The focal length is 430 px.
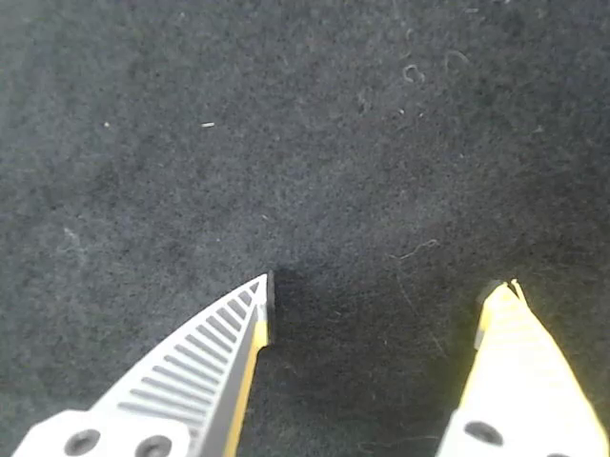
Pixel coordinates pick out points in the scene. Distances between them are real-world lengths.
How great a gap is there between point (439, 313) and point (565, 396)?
47 mm

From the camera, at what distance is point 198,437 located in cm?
7.3

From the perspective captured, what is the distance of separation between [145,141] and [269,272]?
0.050 m

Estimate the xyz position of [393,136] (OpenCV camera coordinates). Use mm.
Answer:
(26, -23, 116)

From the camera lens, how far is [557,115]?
115mm

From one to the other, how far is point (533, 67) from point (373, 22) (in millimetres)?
43

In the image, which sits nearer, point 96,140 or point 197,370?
point 197,370

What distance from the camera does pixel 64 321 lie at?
0.126 meters

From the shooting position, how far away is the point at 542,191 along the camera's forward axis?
118 mm

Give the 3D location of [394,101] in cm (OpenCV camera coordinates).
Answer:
(2.6, -3.2, 11.5)

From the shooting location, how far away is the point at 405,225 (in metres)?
0.119

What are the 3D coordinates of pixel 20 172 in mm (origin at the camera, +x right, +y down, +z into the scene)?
(-76, -14, 121)

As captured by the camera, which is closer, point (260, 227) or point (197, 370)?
point (197, 370)

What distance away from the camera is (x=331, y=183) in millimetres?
118

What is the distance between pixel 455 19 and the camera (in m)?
0.112

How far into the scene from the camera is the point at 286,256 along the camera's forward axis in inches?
4.78

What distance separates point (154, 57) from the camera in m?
0.116

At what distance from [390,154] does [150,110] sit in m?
0.066

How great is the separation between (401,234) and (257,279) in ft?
0.136

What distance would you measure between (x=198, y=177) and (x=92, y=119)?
3.2cm

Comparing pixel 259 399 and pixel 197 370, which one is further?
pixel 259 399
